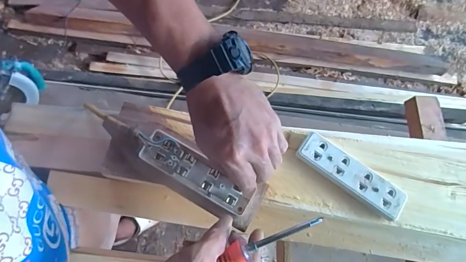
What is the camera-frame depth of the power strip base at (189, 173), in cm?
36.7
